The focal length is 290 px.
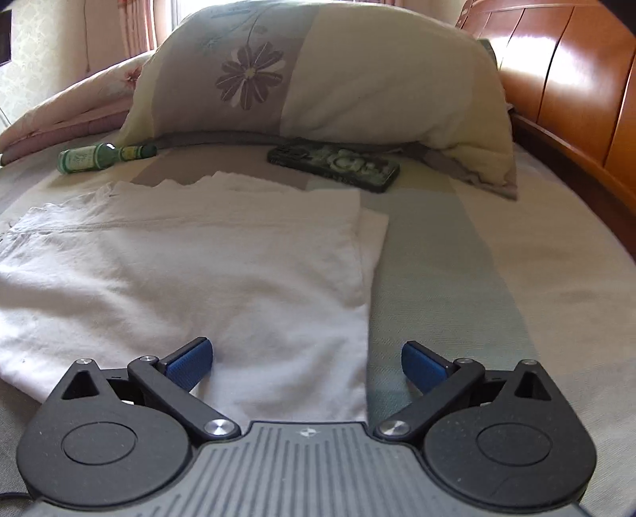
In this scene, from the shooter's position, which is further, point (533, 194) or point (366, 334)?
point (533, 194)

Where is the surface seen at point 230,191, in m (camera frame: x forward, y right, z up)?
(0.285, -0.078, 0.082)

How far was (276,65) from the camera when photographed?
0.335 metres

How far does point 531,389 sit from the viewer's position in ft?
0.223

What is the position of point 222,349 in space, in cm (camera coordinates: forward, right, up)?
(15.2, -4.6, -4.1)

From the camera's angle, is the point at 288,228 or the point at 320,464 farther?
the point at 288,228

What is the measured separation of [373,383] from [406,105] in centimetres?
33.6

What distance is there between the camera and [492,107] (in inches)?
11.86

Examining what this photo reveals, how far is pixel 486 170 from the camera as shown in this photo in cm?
32.0

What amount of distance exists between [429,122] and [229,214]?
27.5 centimetres

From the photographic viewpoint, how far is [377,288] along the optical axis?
193 millimetres

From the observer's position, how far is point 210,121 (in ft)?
1.311

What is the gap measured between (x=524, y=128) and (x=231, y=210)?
71.6cm

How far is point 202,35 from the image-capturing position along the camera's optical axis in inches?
13.72

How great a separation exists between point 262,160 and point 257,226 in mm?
166

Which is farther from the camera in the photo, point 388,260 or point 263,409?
point 388,260

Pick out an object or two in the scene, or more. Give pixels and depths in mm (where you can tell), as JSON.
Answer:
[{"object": "wooden headboard", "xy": [576, 88]}, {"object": "dark phone", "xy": [334, 163], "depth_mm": 337}, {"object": "floral pillow", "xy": [318, 80], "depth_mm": 332}]

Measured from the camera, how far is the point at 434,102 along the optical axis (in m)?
0.307
